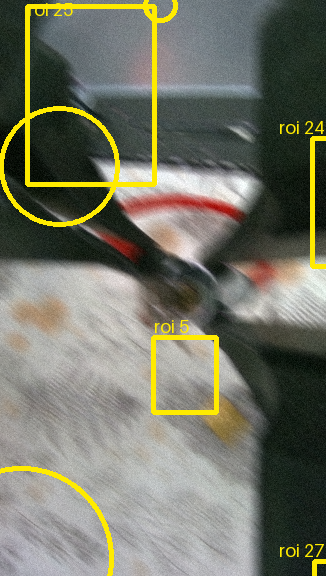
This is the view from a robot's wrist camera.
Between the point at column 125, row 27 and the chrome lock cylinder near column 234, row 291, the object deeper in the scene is the point at column 125, row 27.
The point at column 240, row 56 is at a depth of 42.3cm.
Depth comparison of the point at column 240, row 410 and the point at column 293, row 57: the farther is the point at column 240, row 410.
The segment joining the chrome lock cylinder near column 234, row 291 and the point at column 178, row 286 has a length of 2.8cm.
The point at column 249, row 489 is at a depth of 27.3cm.
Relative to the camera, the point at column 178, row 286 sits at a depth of 11.9cm.
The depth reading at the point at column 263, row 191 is 6.9cm.
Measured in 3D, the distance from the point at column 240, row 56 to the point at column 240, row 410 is 48.1cm.
